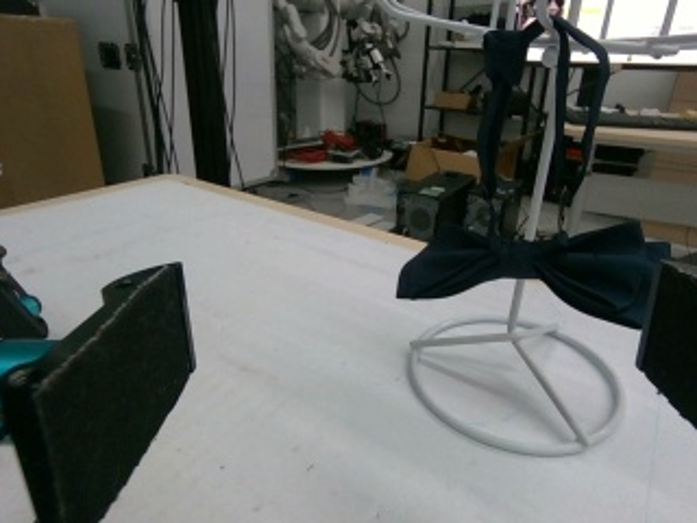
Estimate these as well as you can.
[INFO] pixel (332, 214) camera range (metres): 2.61
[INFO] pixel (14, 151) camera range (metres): 1.72
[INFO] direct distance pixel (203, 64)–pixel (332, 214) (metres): 1.32
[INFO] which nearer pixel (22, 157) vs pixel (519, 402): pixel (519, 402)
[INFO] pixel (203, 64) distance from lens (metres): 1.37
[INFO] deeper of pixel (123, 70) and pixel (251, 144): pixel (251, 144)
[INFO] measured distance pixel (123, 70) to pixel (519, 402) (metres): 2.34
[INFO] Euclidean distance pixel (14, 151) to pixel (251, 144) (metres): 1.16
